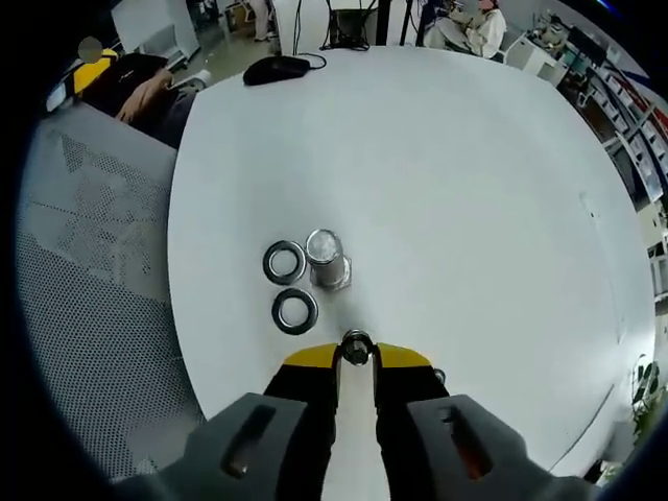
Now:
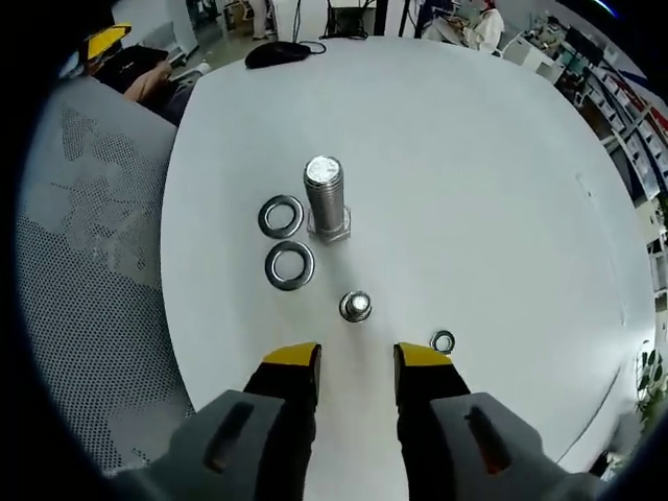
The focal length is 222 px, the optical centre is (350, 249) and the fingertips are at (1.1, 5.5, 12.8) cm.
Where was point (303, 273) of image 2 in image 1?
[307, 321]
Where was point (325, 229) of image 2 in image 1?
[327, 281]
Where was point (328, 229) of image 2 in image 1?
[330, 281]
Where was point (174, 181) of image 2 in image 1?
[178, 210]
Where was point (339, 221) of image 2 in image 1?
[341, 275]
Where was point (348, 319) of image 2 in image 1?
[349, 361]
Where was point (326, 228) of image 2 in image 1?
[328, 280]
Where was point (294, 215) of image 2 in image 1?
[298, 262]
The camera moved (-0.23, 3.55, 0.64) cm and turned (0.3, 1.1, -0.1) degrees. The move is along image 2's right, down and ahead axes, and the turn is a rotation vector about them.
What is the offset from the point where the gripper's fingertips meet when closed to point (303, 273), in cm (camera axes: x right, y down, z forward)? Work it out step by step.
Match in image 1: (307, 321)
Lens distortion: too large to triangulate
Depth ≈ 14.5 cm
Right of the camera ≈ -3.2 cm
Down from the camera ≈ 1.7 cm
Offset = (right, down, depth) - fingertips = (-3.2, 1.7, 14.5) - (1.1, 5.5, 12.8) = (-4.3, -3.8, 1.7) cm
If I closed now, would that point be between the fingertips? no
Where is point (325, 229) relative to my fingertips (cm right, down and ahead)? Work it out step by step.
Match in image 1: (327, 281)
Lens distortion: small
Without the rotation = (327, 281) rotated by (-0.3, -1.1, 0.1) degrees = (323, 282)
Disparity in y = 282 - 229 = 53 px
Pixels from centre = 282 - 249 = 33 px
Depth = (focal length · move down - pixels from centre · move ahead) / disparity = (222 · 3.55 - 33 · 0.64) / 53 = (788.1 - 21.12) / 53 = 766.98 / 53 = 14.5 cm
Right of the camera = (x - centre x) · depth / focal length = (325 - 350) · 14.5 / 222 = -1.6 cm
Down from the camera = (y - centre y) · depth / focal length = (229 - 249) · 14.5 / 222 = -1.3 cm
Offset = (right, down, depth) - fingertips = (-1.6, -1.3, 14.5) - (1.1, 5.5, 12.8) = (-2.7, -6.8, 1.7) cm
If I closed now, would that point be between the fingertips? no
